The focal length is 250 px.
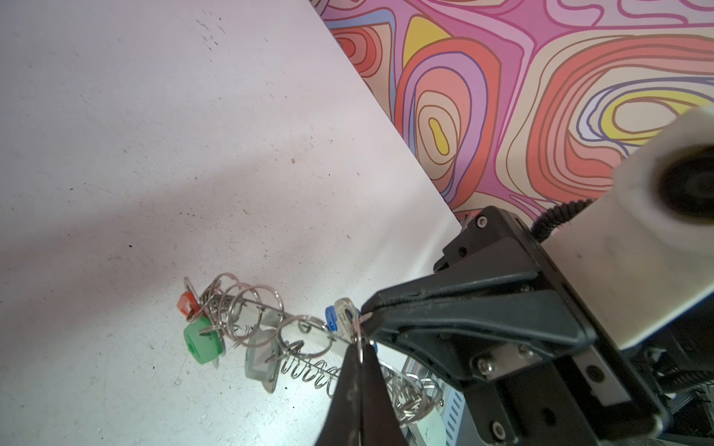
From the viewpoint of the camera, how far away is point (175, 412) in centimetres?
20.6

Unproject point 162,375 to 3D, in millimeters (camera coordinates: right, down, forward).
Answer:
(-165, 123, 209)

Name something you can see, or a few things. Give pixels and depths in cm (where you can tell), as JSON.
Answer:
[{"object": "blue-tagged key", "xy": [331, 316], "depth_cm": 11.1}, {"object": "keyring", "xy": [270, 310]}]

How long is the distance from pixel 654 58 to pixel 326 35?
588mm

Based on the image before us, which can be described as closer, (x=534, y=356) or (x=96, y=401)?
(x=534, y=356)

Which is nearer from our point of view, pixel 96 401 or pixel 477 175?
pixel 96 401

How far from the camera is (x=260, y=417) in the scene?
0.239 meters

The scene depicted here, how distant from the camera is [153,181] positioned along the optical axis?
0.256 meters

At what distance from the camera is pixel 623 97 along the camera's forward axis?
0.430 m

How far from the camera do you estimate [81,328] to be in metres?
0.192

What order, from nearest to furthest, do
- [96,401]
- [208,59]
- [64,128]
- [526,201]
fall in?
1. [96,401]
2. [64,128]
3. [208,59]
4. [526,201]

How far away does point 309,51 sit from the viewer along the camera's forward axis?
50.3 centimetres

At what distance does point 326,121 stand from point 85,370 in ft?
1.340

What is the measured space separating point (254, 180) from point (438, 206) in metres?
0.419

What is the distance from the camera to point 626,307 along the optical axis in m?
0.100

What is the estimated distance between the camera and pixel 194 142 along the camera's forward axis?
296 mm

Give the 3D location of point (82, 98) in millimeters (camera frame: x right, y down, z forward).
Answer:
(-272, -110, 245)

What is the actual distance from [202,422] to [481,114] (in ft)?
2.157
